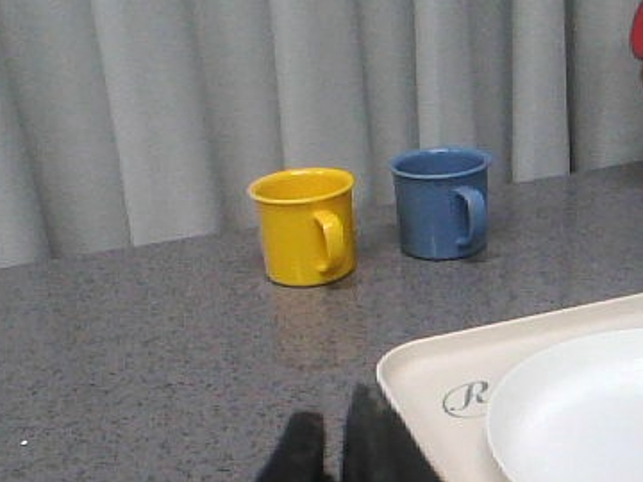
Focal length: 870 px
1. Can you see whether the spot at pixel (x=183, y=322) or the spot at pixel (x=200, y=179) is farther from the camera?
the spot at pixel (x=200, y=179)
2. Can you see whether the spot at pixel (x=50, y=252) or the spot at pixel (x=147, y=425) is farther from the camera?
the spot at pixel (x=50, y=252)
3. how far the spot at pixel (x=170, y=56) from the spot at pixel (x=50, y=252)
19.7 centimeters
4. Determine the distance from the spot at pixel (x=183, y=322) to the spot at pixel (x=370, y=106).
28.2 centimeters
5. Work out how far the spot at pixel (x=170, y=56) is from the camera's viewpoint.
70.7 centimeters
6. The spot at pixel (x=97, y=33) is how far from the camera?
69.8 centimeters
